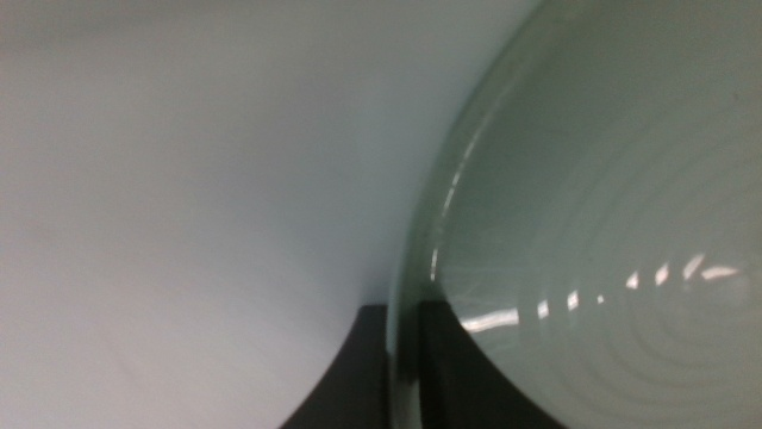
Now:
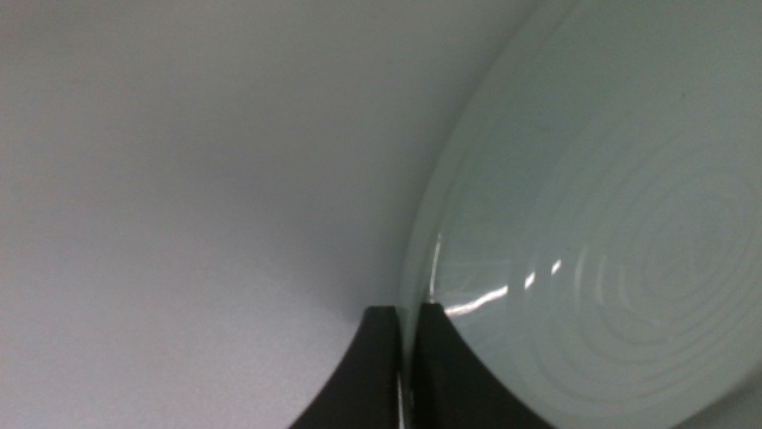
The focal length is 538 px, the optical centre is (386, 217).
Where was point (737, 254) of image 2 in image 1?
out of view
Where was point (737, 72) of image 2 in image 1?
out of view
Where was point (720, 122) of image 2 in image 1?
out of view
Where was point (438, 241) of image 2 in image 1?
moved
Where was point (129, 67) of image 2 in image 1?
out of view
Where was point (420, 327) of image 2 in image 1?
on the gripper
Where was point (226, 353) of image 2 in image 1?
out of view
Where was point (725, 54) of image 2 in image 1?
out of view
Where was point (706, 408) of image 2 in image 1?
out of view
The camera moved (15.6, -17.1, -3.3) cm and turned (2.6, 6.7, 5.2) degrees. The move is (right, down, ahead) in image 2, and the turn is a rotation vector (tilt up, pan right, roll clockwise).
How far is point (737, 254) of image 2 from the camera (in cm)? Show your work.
Match in image 1: out of view, so can't triangulate
Estimated depth ≈ 14.6 cm
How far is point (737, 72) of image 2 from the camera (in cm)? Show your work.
Match in image 1: out of view, so can't triangulate
Estimated depth ≈ 12.1 cm
